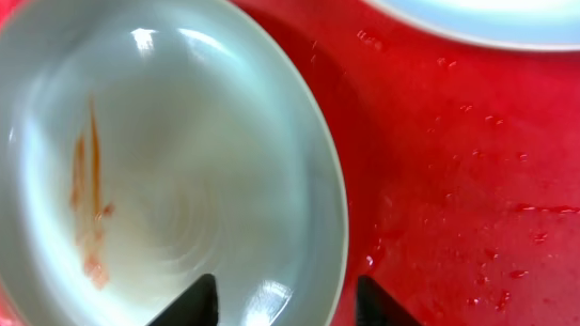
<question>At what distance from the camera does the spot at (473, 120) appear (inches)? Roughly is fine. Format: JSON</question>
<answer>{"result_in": 5}</answer>
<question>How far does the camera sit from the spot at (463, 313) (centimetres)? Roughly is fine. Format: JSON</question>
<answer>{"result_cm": 12}</answer>
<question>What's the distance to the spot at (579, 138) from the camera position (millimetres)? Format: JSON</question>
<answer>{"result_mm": 107}</answer>
